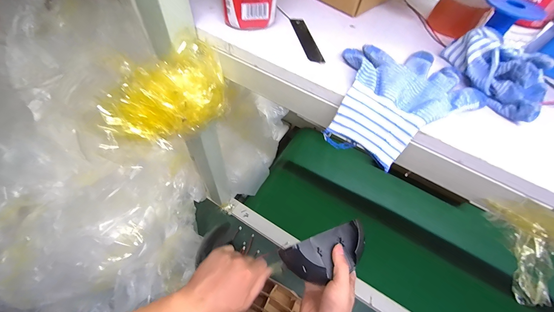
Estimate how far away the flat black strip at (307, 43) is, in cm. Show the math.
Endpoints: (294, 18), (318, 63)
True size ≈ 6.4 cm
Size in the image = √((318 − 294)² + (63 − 18)²) = 51 px
Focal length ≈ 240 px
Depth = focal length × true size ÷ size in the image = 240 × 6.4 ÷ 51 = 30.1 cm
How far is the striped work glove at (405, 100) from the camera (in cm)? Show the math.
Endpoints: (339, 106), (484, 105)
True size ≈ 16.6 cm
Size in the image = √((484 − 339)² + (106 − 105)²) = 145 px
Depth = focal length × true size ÷ size in the image = 240 × 16.6 ÷ 145 = 27.5 cm
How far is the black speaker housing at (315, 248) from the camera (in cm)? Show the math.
Endpoints: (284, 265), (363, 233)
True size ≈ 11.9 cm
Size in the image = √((363 − 284)² + (265 − 233)²) = 85 px
Depth = focal length × true size ÷ size in the image = 240 × 11.9 ÷ 85 = 33.6 cm
